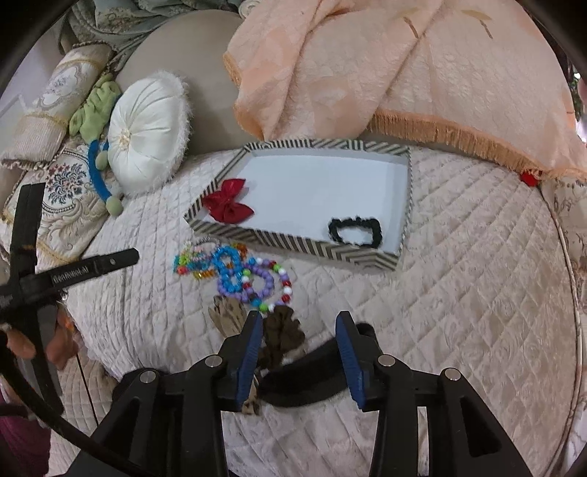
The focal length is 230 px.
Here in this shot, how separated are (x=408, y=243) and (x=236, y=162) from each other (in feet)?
1.163

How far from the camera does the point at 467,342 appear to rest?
6.71 inches

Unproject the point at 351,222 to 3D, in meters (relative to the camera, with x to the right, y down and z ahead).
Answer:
(0.072, -0.049, 0.280)

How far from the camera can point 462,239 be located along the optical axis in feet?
0.776

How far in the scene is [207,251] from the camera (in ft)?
1.093

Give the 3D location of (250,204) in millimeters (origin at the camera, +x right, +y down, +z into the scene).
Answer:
(-74, -92, 361)

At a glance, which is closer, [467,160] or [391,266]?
[391,266]

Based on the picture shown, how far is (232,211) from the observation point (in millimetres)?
344

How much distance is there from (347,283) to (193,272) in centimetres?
21.5

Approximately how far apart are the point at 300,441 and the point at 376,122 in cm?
49.4

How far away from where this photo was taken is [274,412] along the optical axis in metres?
0.183

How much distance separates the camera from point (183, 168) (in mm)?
558

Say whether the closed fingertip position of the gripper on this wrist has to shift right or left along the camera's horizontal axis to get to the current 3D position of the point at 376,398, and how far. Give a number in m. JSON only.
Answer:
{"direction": "right", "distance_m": 0.026}

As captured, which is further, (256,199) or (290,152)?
(290,152)

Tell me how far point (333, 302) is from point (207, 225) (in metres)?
0.215

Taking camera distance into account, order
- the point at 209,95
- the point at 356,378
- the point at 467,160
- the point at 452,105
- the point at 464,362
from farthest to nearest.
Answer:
1. the point at 209,95
2. the point at 467,160
3. the point at 452,105
4. the point at 464,362
5. the point at 356,378

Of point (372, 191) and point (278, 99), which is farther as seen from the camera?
point (278, 99)

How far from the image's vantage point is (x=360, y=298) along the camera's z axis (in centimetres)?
23.3

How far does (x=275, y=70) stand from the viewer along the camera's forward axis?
1.079ft

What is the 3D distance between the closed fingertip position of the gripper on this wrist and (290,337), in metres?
0.077

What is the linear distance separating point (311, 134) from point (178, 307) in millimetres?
405

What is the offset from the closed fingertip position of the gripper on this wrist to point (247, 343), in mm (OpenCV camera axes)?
(-21, -2, -40)

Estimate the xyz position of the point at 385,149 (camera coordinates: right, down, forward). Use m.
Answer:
(0.154, -0.189, 0.331)

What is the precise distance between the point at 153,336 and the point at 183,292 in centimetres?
8.1

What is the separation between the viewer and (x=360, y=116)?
13.59 inches

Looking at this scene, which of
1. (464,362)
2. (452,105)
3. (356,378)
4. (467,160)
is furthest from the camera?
(467,160)

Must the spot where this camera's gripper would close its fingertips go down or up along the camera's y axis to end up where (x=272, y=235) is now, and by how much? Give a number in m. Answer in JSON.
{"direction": "up", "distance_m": 0.067}
